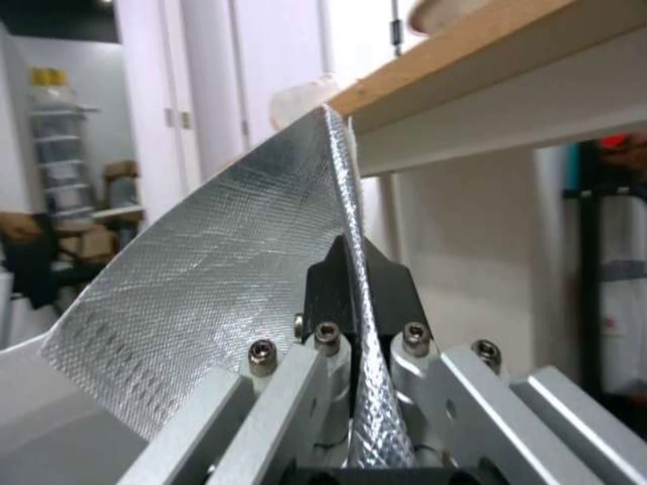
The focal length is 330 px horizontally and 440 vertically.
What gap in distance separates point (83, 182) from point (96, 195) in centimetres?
45.5

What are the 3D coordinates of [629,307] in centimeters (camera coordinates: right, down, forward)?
(82.6, 12.7, 88.7)

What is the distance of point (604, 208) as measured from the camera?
36.01 inches

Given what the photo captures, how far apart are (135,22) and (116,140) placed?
3.91m

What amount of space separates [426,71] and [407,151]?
163 mm

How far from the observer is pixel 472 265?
3.380 ft

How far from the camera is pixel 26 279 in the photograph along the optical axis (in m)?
1.99

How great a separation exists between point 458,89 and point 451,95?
0.74 inches

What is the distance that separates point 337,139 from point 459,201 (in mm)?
989

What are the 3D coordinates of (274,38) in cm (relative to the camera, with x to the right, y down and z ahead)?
(-21.7, -65.6, 137.5)

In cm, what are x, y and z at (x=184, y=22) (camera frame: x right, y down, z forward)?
(-51.0, -60.1, 116.6)

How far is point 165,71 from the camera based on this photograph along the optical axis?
1.10 m

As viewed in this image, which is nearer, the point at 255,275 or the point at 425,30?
the point at 255,275

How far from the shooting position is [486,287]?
100.0cm

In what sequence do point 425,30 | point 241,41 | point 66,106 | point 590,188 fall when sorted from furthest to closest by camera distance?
point 66,106, point 241,41, point 590,188, point 425,30

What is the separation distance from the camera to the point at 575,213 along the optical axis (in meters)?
0.97

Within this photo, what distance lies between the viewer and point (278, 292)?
171 millimetres

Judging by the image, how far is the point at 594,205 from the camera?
839 millimetres

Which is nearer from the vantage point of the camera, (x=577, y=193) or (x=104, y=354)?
(x=104, y=354)

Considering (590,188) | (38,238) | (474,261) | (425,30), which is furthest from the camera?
(38,238)

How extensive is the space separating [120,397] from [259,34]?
1.38 meters

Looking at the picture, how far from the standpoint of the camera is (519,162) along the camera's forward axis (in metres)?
0.87

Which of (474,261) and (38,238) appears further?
(38,238)
